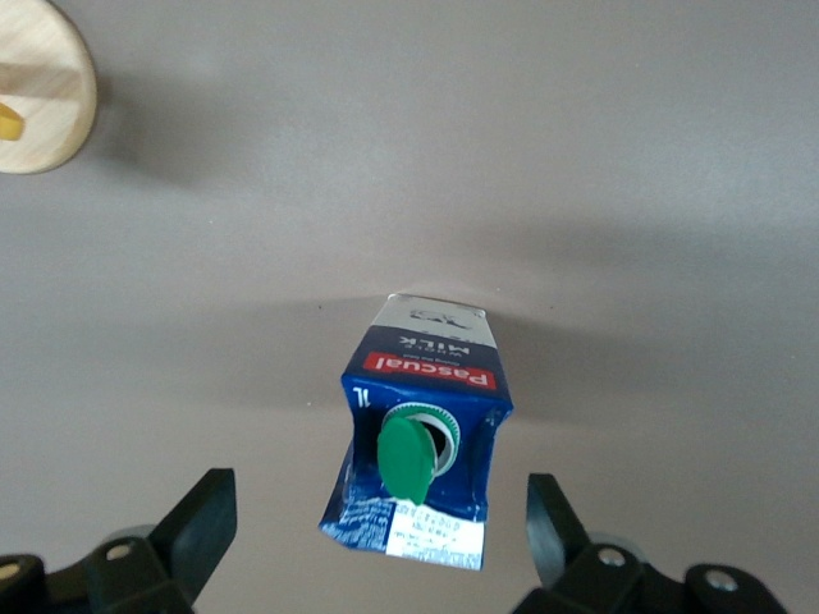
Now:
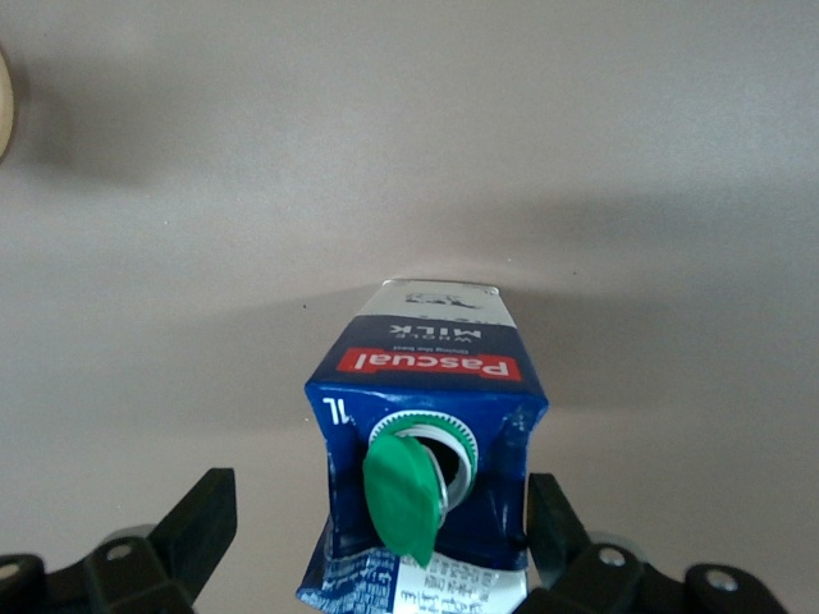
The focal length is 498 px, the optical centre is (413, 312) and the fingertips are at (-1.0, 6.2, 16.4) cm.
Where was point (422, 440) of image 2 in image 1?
[424, 424]
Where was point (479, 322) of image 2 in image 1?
[468, 341]
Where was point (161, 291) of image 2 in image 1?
[199, 279]
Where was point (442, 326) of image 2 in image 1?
[439, 342]
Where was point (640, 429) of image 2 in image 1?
[595, 443]
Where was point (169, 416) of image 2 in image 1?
[192, 386]
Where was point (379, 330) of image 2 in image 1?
[391, 339]
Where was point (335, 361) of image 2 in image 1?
[361, 361]
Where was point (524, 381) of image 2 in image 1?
[498, 390]
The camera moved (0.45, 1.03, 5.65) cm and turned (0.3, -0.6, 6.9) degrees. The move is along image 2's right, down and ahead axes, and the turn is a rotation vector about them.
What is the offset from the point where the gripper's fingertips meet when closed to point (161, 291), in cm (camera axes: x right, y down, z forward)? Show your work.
In image 1: (199, 279)
Lens distortion: small
With the camera's turn undone = (199, 279) rotated by (-0.3, 0.6, -6.9) degrees = (203, 307)
Disparity in x = 203 − 161 = 42 px
Pixels from centre = 203 − 413 = -210 px
Depth = (focal length × move right − pixels from centre × move ahead) / disparity = (498 × 0.45 − (-210) × 5.65) / 42 = (224.1 − (-1186.5)) / 42 = 1410.6 / 42 = 33.6 cm
Right of the camera = (x − centre x) × depth / focal length = (161 − 413) × 33.6 / 498 = -17.0 cm
Down from the camera = (y − centre y) × depth / focal length = (291 − 312) × 33.6 / 498 = -1.4 cm
Offset = (right, down, depth) − fingertips = (-17.0, -1.4, 33.6) − (-1.0, 6.2, 16.4) = (-16.0, -7.6, 17.2) cm
Would the fingertips close on that exact spot? no
